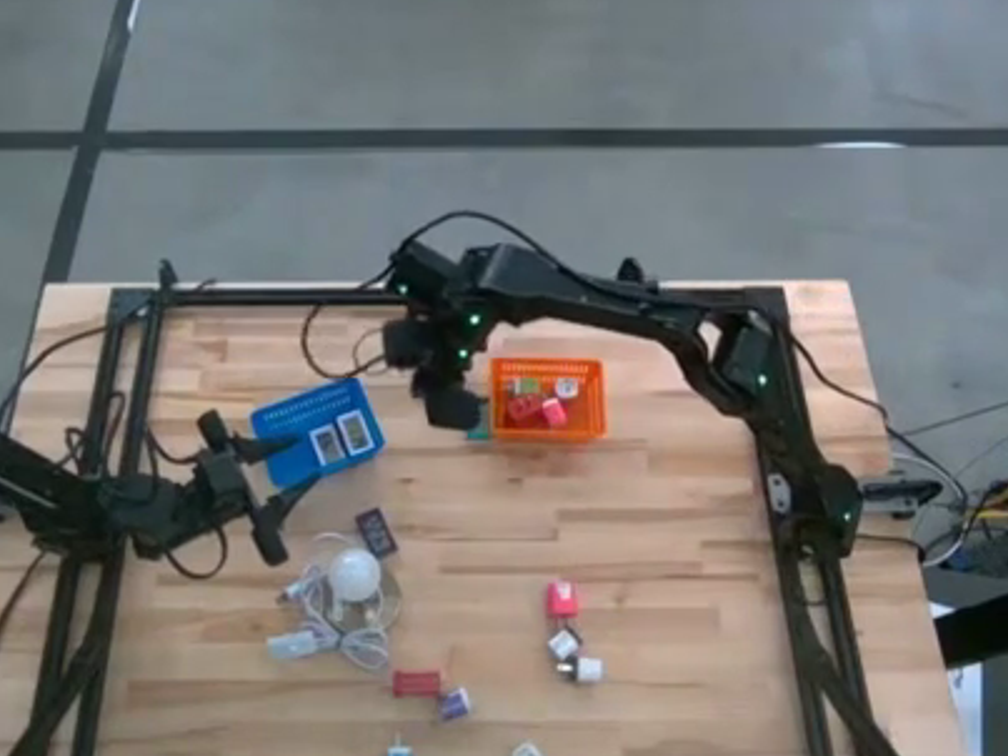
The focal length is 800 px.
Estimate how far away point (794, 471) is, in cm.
86.6
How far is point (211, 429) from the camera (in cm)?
89.9
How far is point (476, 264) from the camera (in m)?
0.856
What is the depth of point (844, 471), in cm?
90.9
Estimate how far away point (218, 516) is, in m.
0.864
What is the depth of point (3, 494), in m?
0.826
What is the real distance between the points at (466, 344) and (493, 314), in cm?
9.7
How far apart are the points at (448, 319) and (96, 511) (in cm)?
43.5
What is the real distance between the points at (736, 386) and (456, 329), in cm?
30.1
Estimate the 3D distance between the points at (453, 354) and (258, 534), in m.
0.297
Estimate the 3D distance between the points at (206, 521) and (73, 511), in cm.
13.4
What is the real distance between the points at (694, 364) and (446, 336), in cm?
27.9
